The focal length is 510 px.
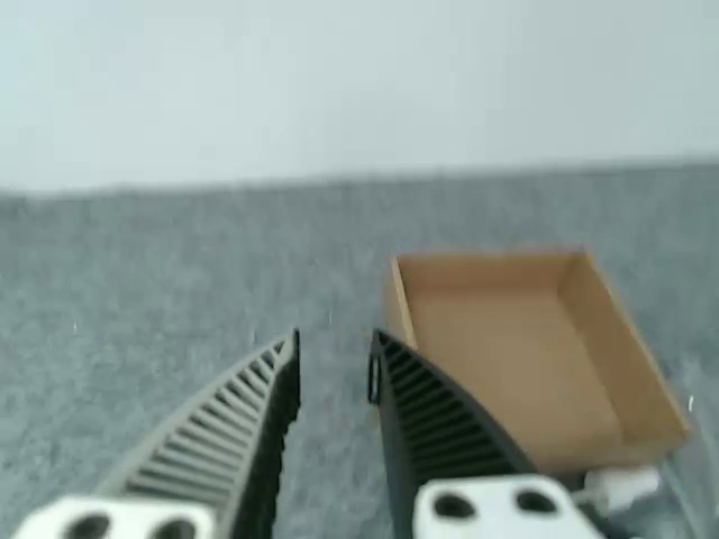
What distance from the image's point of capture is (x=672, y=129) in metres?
0.65

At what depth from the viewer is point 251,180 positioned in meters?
0.65

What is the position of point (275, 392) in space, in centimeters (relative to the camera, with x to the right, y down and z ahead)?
(-1.7, 2.5, 10.6)

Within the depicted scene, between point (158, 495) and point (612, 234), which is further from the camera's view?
point (612, 234)

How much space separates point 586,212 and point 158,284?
0.48 m

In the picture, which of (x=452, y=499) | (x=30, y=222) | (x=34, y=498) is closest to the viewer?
(x=452, y=499)

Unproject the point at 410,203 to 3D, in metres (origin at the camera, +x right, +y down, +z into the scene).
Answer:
(0.063, -0.084, 0.606)

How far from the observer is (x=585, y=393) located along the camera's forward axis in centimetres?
41.2

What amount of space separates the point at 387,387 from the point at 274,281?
410 millimetres

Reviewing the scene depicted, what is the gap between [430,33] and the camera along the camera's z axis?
0.55m

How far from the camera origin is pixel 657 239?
0.56 m

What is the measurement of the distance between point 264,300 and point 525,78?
394mm

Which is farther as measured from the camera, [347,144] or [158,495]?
[347,144]

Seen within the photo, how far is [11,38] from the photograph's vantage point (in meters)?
0.50

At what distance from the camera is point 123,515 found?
70 mm

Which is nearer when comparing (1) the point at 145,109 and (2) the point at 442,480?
(2) the point at 442,480

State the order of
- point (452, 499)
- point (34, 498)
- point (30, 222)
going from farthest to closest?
point (30, 222), point (34, 498), point (452, 499)

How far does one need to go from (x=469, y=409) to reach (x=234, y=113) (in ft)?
1.85

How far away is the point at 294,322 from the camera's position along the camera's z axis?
0.47 meters

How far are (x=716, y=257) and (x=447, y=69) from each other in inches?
13.99

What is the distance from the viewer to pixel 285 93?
0.58 m

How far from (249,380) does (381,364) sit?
0.101ft

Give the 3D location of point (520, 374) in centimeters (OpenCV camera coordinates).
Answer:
(13.6, 8.4, 42.4)
